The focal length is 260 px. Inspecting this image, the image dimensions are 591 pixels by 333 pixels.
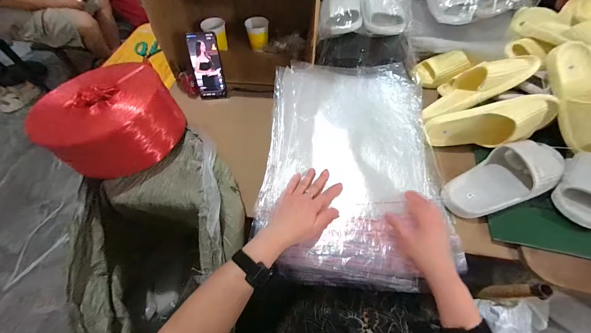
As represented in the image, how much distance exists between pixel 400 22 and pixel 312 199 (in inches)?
21.10

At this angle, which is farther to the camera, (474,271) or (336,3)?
(336,3)

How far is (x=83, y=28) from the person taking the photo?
134.3cm

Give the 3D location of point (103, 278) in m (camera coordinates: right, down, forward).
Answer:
(-0.435, 0.254, 0.580)

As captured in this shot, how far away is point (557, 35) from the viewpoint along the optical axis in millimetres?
589

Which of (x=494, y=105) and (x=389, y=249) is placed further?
(x=494, y=105)

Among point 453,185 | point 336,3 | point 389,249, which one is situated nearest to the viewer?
point 389,249

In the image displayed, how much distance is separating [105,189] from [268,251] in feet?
1.339

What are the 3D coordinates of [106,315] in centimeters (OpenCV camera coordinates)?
(-39.8, 31.4, 53.8)

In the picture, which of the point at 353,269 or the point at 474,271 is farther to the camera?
the point at 474,271

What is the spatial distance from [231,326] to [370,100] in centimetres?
54.5

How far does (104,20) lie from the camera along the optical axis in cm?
161.2

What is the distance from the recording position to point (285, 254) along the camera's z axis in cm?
46.4

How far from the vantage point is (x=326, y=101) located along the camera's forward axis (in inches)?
24.30

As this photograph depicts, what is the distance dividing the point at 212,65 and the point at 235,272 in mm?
511

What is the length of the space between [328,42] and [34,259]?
59.98 inches

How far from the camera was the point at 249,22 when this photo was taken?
0.778 m

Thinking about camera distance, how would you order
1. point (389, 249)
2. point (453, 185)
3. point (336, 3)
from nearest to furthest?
point (389, 249), point (453, 185), point (336, 3)

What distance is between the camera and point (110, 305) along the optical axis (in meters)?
0.544

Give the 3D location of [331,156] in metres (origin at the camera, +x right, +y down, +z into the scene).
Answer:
(0.077, -0.022, 0.555)

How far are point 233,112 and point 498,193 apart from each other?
2.156 ft

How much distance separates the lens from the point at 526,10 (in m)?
0.819

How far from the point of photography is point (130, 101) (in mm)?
513
